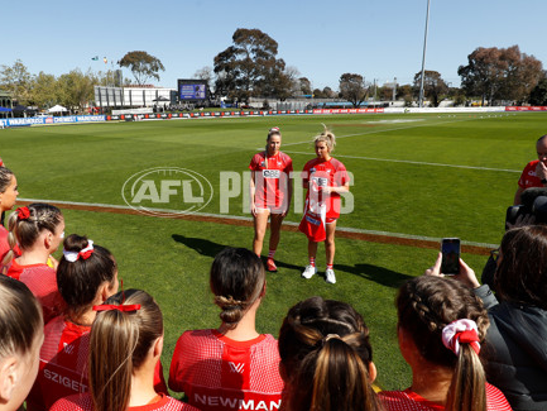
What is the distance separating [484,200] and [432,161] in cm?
615

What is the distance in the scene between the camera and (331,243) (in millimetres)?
5576

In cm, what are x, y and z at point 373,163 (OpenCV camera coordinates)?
(377, -161, 1533)

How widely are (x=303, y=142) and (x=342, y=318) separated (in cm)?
2018

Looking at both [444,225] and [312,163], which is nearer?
[312,163]

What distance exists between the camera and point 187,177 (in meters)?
12.7

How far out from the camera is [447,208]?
9395 millimetres

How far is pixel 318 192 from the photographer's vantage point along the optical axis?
5.64m

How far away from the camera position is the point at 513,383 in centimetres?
196

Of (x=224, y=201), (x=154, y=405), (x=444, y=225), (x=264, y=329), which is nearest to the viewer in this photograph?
(x=154, y=405)

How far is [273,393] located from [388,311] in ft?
9.88

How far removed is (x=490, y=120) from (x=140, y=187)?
4056 centimetres

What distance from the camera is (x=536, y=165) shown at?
576 centimetres

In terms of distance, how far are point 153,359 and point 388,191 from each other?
9.99m

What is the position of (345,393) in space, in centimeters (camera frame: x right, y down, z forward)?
(22, 58, 126)

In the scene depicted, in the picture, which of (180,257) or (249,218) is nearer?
(180,257)

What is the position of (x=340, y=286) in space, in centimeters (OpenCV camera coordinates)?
(89, 109, 548)

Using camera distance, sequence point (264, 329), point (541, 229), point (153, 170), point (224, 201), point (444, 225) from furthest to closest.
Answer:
1. point (153, 170)
2. point (224, 201)
3. point (444, 225)
4. point (264, 329)
5. point (541, 229)

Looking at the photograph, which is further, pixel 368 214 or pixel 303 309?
pixel 368 214

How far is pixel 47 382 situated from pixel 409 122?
40844 mm

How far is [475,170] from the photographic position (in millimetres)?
13988

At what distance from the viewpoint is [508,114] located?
5887 cm

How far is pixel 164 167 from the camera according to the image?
14.2 meters
